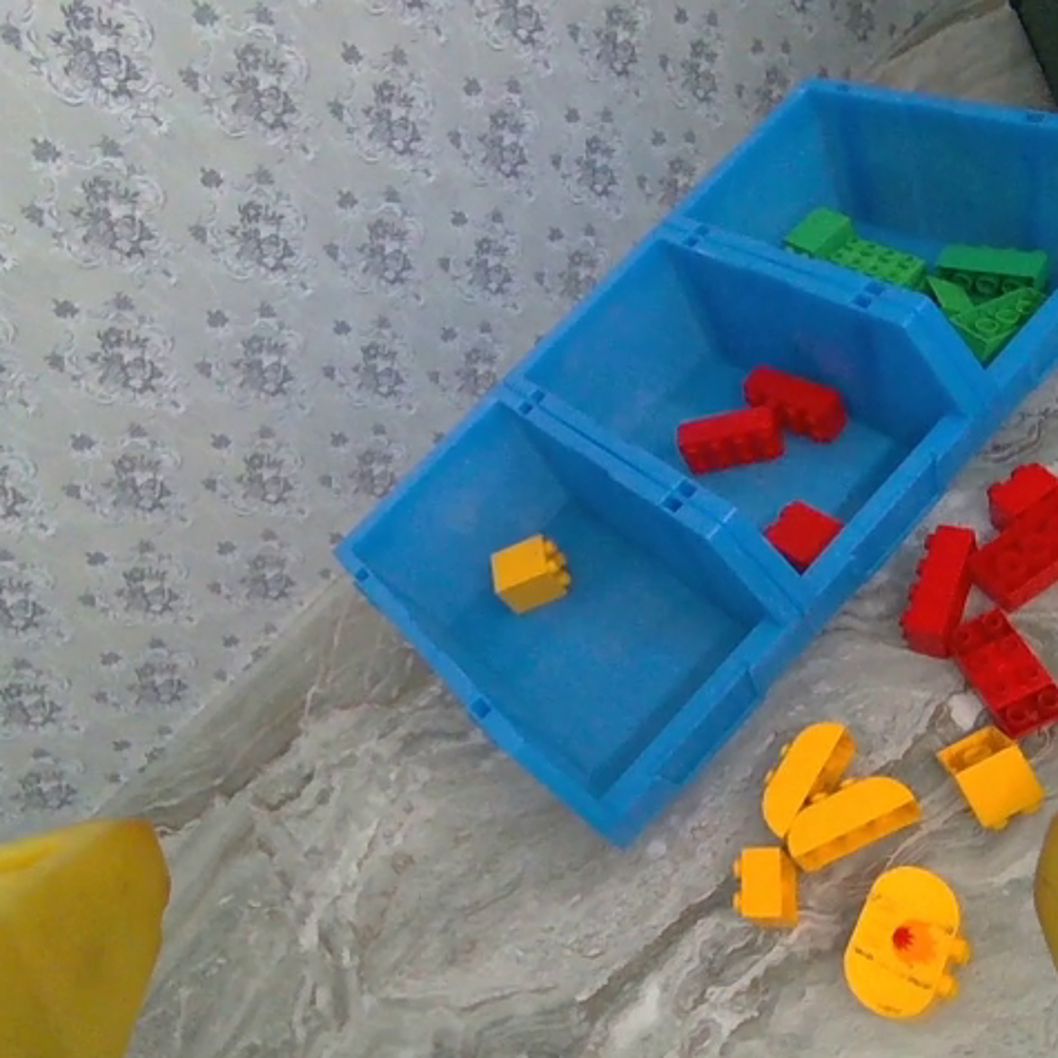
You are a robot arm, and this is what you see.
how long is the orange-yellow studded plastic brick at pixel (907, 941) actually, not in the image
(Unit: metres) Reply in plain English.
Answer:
My estimate is 0.061 m.
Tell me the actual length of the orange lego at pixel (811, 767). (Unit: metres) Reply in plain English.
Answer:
Probably 0.056 m.
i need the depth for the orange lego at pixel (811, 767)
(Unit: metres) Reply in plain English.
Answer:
Roughly 0.432 m from the viewpoint.
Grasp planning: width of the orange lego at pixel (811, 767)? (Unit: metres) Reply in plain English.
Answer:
The orange lego at pixel (811, 767): about 0.027 m.
